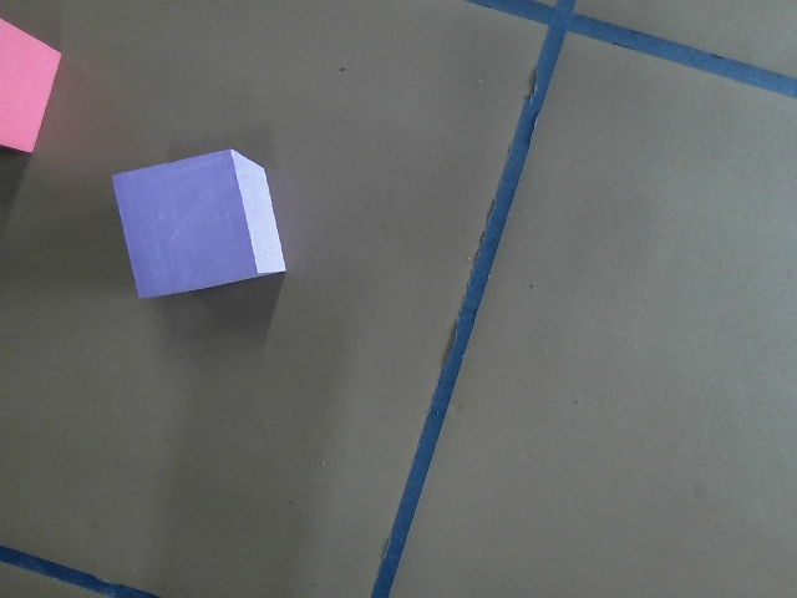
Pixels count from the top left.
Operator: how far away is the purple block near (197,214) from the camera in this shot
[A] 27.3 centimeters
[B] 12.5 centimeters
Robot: A
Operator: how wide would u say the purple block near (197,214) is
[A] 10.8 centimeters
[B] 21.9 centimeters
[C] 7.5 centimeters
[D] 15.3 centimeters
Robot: C
